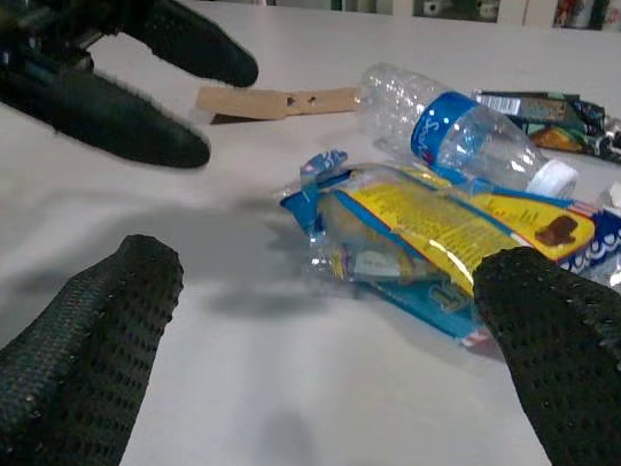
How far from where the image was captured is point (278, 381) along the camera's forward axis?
0.178 metres

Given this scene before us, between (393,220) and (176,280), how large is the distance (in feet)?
0.393

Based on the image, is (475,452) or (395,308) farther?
(395,308)

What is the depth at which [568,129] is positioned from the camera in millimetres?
310

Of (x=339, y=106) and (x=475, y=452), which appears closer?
(x=475, y=452)

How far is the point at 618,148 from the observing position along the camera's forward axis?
0.971ft

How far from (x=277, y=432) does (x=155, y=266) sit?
99mm

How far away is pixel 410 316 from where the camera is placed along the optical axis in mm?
201

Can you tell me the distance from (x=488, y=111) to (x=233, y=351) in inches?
7.88

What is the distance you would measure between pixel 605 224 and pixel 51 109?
0.216m

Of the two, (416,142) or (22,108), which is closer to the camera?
(22,108)

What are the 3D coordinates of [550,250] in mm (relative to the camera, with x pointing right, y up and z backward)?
(92, -7, -179)

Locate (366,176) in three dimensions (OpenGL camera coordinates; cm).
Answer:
(2.8, 2.8, -23.1)

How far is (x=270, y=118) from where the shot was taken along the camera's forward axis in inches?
16.01

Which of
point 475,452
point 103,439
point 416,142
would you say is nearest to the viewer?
point 103,439

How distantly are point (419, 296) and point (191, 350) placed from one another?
0.100 metres

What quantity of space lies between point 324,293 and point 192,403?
7.6 centimetres

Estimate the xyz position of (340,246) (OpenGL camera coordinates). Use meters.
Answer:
(0.014, -0.006, -0.217)

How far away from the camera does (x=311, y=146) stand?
0.355 meters

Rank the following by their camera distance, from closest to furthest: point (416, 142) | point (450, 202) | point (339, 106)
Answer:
point (450, 202)
point (416, 142)
point (339, 106)

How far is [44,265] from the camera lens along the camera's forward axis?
0.251m

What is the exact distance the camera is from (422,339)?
7.47 inches

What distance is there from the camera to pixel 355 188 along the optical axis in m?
0.221
